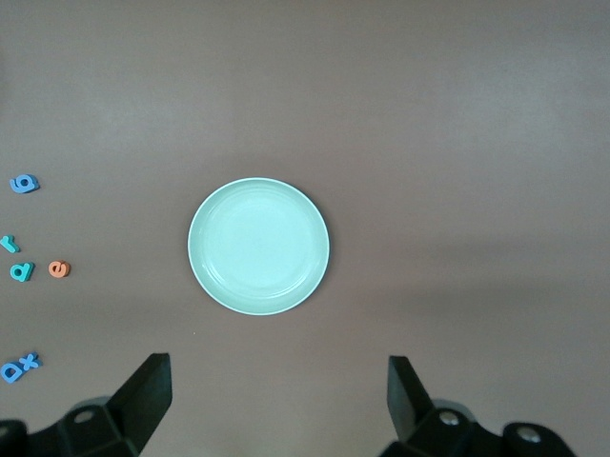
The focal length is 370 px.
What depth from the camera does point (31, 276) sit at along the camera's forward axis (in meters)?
0.557

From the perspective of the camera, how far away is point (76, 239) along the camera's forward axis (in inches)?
21.49

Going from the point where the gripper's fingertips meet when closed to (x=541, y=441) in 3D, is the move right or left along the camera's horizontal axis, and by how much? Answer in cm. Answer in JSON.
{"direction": "right", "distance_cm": 7.0}

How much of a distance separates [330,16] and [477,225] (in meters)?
0.354

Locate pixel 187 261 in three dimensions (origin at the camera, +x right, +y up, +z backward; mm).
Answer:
(-179, -47, -549)

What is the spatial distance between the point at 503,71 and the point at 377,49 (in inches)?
6.82

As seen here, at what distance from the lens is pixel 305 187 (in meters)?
0.526

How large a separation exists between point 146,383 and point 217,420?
540 mm

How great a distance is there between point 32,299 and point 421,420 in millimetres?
646

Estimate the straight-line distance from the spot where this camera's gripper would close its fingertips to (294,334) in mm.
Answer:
412

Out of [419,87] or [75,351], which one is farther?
[75,351]

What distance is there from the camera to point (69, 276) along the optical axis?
55.6cm

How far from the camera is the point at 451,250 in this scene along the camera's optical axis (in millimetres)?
537

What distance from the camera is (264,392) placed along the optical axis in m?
0.582

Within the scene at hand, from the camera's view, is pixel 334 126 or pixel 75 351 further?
pixel 75 351

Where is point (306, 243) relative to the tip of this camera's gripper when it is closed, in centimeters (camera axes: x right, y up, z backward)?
(0.9, 4.1, -36.6)

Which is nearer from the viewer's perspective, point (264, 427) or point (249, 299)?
point (249, 299)

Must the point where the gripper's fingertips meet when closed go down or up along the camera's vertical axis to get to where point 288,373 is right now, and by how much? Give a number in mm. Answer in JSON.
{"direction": "down", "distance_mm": 165}

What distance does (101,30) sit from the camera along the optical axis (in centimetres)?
49.6

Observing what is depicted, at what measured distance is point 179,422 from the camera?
0.595 meters

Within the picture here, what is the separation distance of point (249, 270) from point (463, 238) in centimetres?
31.6

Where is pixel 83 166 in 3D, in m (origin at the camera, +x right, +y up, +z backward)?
(-0.323, 0.092, -0.527)

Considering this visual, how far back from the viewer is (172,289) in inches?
21.91

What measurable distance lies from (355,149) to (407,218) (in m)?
0.124

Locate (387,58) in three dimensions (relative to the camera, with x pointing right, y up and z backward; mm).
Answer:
(108, 232, -495)
